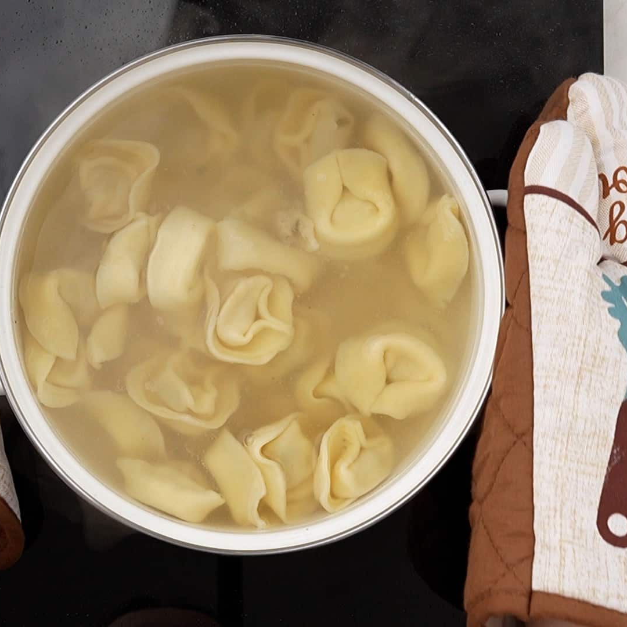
Range to the white saucepan? 17.4 in.
